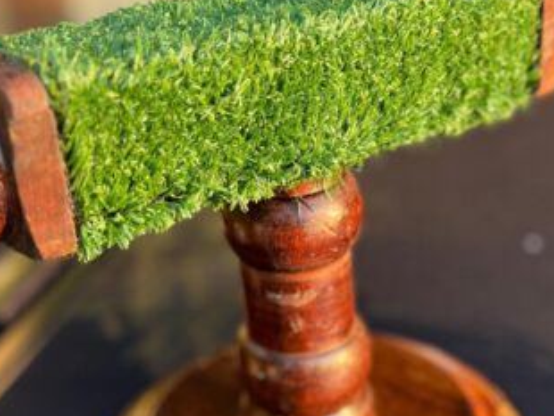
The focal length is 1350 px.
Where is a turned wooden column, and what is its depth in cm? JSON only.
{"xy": [302, 324], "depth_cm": 47.6}
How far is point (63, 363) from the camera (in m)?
0.621
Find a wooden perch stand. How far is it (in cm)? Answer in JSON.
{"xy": [272, 413], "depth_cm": 49.7}
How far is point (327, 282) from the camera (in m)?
0.472
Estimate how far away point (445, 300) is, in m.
0.648
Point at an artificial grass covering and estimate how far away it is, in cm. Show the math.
Position in the image: (281, 79)
Opposite edges: (67, 138), (538, 9)
Apparent size = sqrt((538 - 67)^2 + (138 - 9)^2) = 488 px
Actual size ≈ 15.0 cm
Distance = focal length * actual size / apparent size = 1350 * 15.0 / 488 = 41.5 cm
